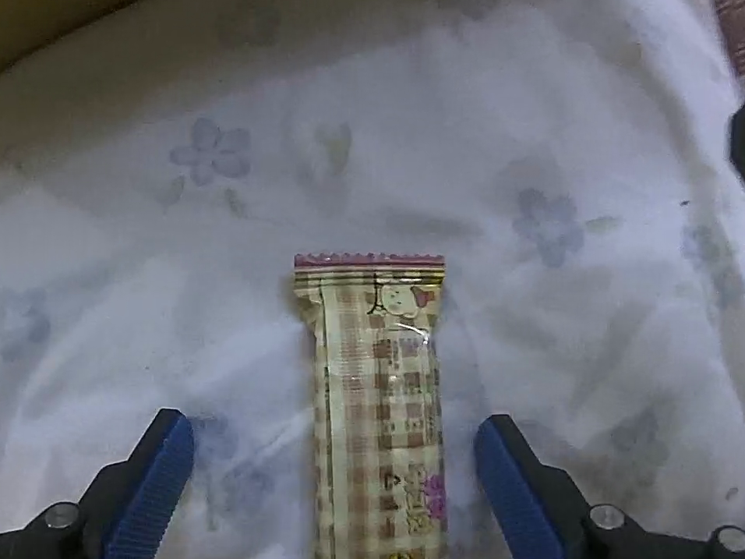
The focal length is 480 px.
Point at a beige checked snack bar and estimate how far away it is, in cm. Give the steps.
Location: (370, 310)
Opposite edges: (314, 447), (441, 443)
Size in pixels = sqrt((441 - 314)^2 + (447 - 443)^2) = 127 px
True size ≈ 3.0 cm
Distance from the camera = focal length * true size / size in pixels = 480 * 3.0 / 127 = 11.3 cm
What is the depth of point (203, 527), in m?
0.109
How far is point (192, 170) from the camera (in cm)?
12.3
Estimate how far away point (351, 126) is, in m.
0.125
